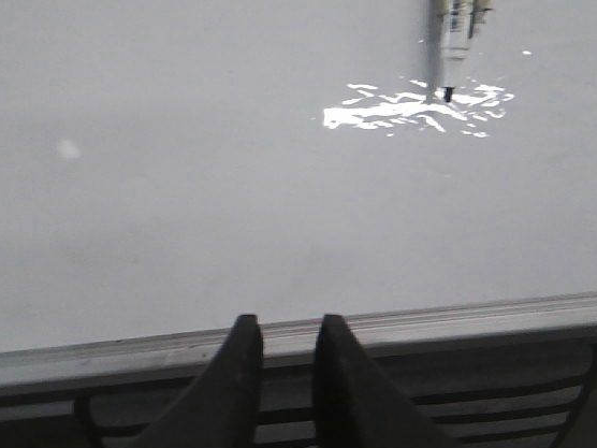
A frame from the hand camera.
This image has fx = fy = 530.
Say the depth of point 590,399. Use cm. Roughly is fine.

~48 centimetres

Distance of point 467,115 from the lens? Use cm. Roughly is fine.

~29 centimetres

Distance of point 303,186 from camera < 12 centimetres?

no

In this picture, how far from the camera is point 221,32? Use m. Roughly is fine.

~0.28 metres

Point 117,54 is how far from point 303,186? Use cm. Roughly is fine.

~12 centimetres

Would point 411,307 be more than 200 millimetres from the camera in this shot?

yes

